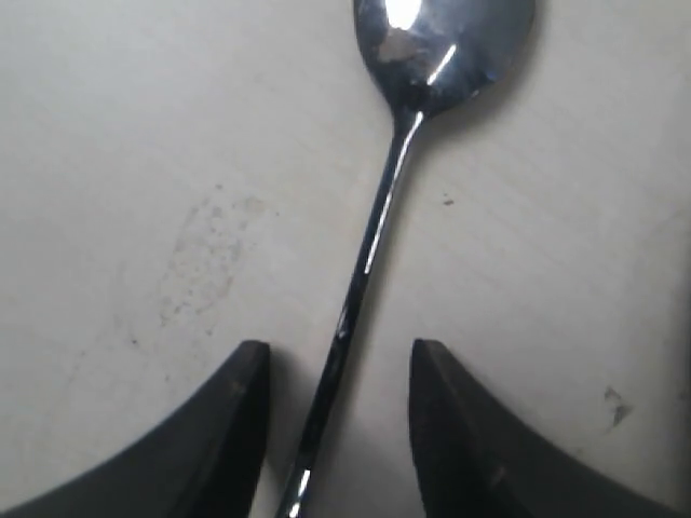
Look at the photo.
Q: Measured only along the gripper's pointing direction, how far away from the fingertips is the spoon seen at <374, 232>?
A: Depth-wise, along the approach, the spoon seen at <374, 232> lies in front of the fingers by 0.5 in.
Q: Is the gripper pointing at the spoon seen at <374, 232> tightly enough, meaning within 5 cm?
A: Yes.
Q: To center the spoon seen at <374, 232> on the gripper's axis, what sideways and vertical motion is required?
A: Aligning the claw with the spoon seen at <374, 232> in the gripper's frame takes 0.3 in to the right and 1.2 in up.
